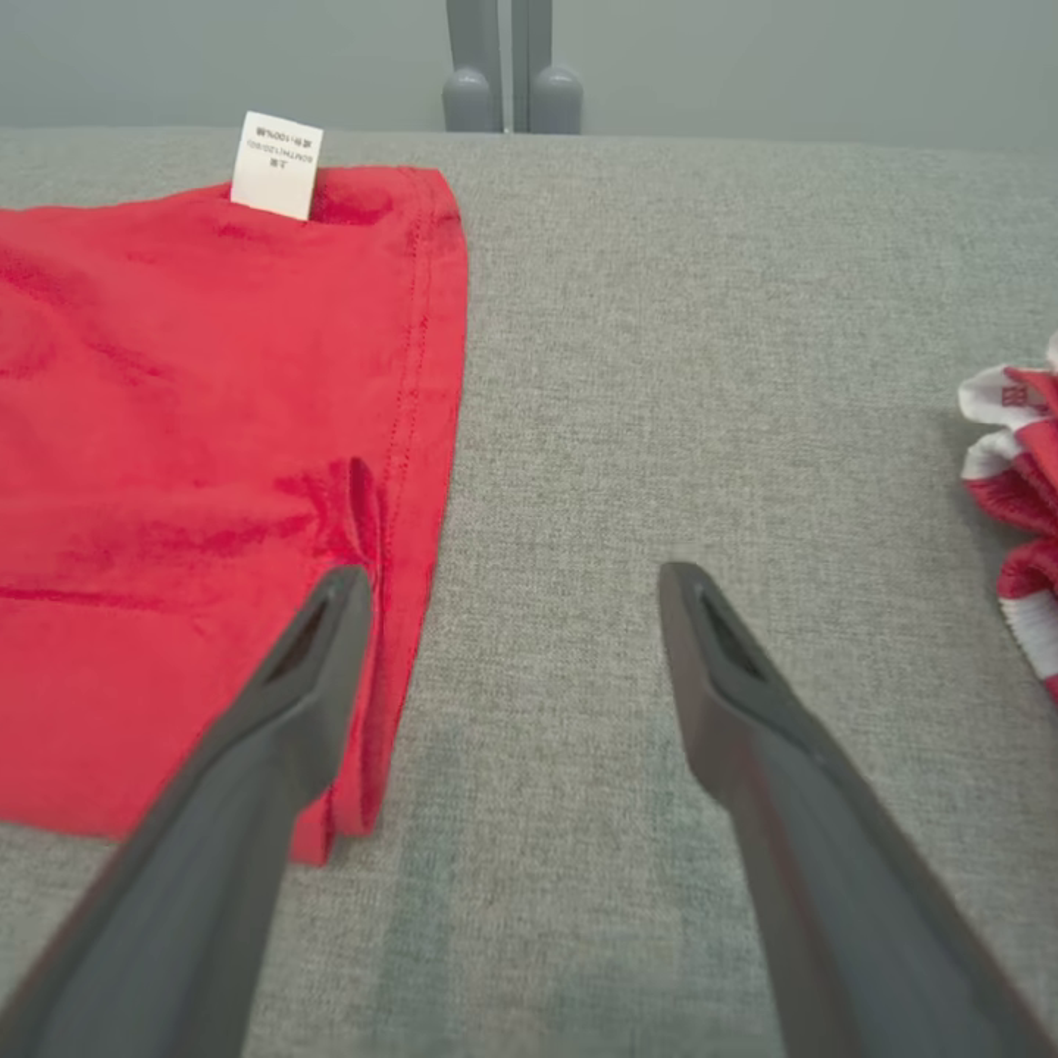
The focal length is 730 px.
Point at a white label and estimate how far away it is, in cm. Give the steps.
Pixel: (279, 149)
Endpoints: (266, 211), (287, 120)
Size in the image = sqrt((287 - 266)^2 + (211 - 120)^2) = 93 px
True size ≈ 3.1 cm
Distance from the camera = focal length * true size / size in the image = 730 * 3.1 / 93 = 24.3 cm
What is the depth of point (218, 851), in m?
0.065
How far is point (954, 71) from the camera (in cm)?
50.8
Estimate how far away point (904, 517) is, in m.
0.188
